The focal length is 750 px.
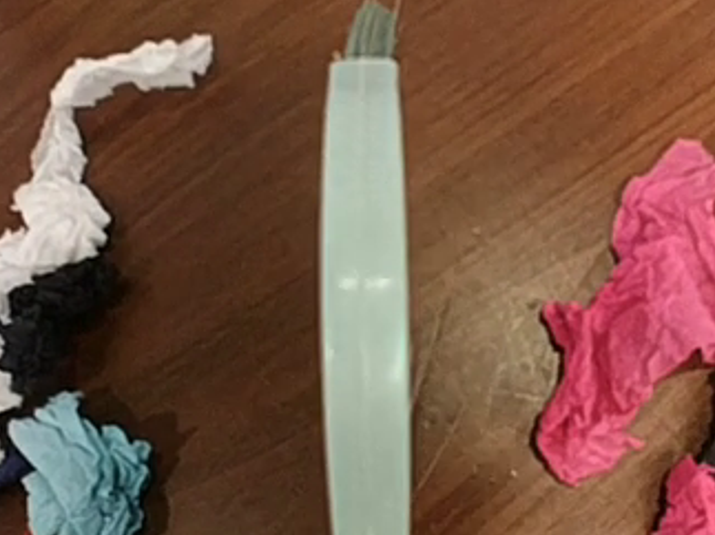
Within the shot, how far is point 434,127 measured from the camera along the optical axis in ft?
0.722

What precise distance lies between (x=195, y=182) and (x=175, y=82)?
34 millimetres

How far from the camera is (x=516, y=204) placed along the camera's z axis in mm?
210

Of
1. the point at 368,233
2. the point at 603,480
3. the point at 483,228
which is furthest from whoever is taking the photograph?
the point at 483,228

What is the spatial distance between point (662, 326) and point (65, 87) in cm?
19.1

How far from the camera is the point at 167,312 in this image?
22.0 centimetres

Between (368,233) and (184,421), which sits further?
(184,421)

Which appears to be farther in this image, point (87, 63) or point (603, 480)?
point (87, 63)

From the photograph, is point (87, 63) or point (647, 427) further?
point (87, 63)

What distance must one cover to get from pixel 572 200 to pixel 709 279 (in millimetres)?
45

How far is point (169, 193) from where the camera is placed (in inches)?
9.04

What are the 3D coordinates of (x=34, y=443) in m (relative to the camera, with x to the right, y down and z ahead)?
(-0.091, 0.050, 0.193)

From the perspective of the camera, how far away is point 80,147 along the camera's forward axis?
0.781 feet

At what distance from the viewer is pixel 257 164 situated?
22.7cm

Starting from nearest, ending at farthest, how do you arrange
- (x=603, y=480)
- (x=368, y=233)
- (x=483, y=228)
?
(x=368, y=233), (x=603, y=480), (x=483, y=228)

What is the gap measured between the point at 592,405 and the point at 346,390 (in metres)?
0.118

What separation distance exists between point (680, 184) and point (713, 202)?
0.45 inches

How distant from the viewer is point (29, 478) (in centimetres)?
19.5

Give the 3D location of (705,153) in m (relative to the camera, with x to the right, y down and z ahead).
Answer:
(0.103, -0.034, 0.203)

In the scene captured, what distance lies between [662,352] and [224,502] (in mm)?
126

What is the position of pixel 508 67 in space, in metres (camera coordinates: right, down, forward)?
(0.046, -0.062, 0.221)

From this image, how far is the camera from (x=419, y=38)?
0.229 m

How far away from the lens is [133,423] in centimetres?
21.3
